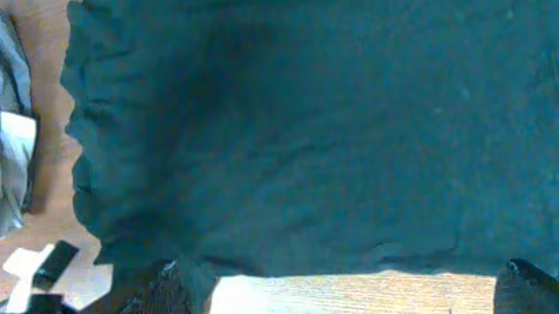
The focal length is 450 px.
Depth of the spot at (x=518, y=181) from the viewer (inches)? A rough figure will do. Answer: 12 in
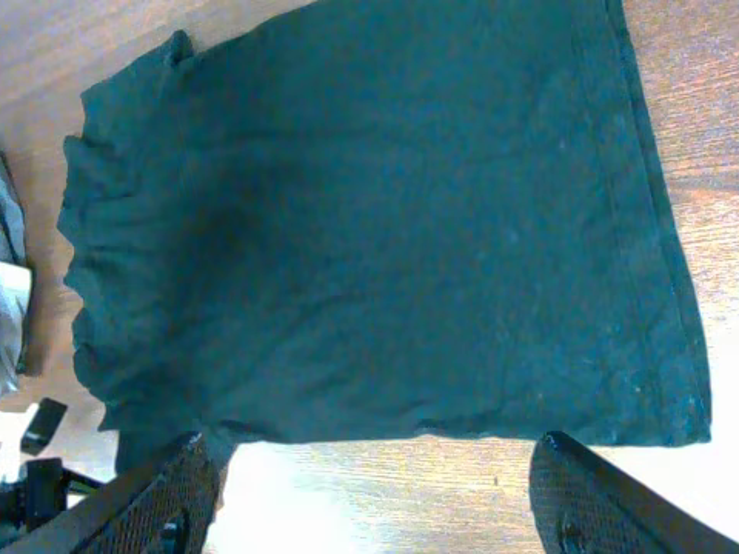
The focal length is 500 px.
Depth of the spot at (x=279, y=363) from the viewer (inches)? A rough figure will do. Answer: 17 in
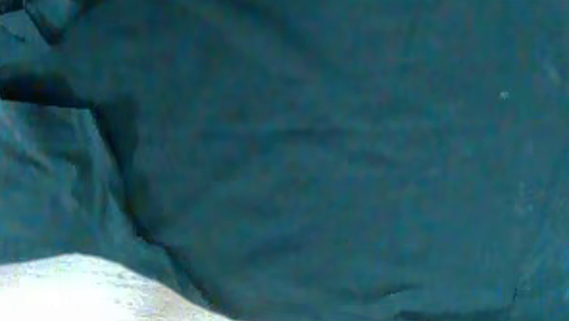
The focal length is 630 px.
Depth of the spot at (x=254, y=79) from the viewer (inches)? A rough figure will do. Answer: 15 in
